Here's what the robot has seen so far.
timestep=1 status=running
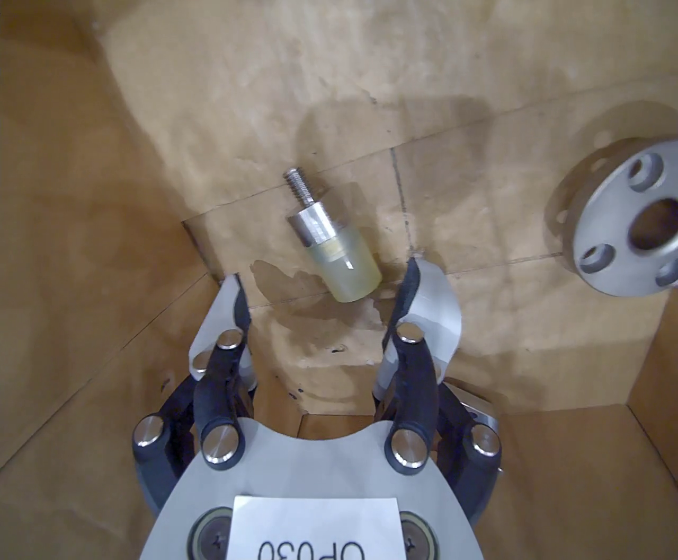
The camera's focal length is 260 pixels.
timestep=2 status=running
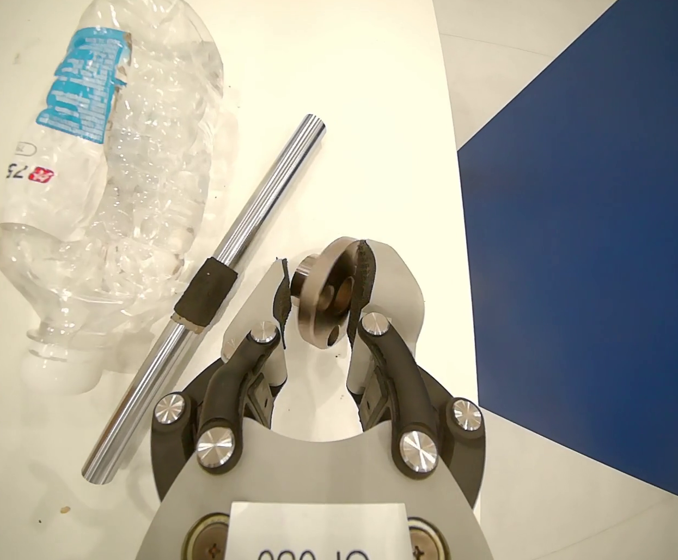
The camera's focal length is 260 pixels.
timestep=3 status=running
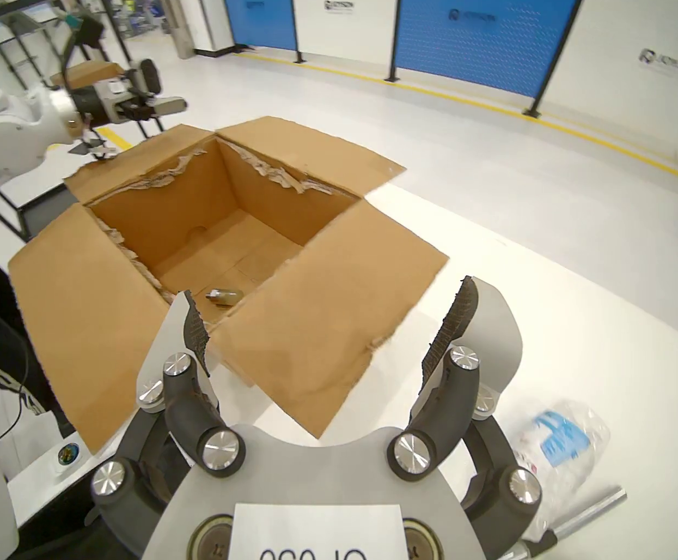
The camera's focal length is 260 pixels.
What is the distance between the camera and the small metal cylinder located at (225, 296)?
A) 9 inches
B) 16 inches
B

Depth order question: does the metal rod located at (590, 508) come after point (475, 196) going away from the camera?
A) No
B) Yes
A

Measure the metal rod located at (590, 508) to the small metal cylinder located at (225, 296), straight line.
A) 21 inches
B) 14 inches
A

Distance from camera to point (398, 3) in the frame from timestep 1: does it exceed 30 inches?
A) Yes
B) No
B

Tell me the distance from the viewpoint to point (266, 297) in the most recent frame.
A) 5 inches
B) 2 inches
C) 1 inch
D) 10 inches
D

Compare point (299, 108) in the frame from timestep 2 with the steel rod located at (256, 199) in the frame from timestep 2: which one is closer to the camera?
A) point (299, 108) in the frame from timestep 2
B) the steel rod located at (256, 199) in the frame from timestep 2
B

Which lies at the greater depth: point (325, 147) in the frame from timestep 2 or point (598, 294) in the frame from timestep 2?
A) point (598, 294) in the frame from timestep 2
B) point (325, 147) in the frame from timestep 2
A

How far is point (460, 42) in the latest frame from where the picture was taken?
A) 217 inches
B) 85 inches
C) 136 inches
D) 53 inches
B

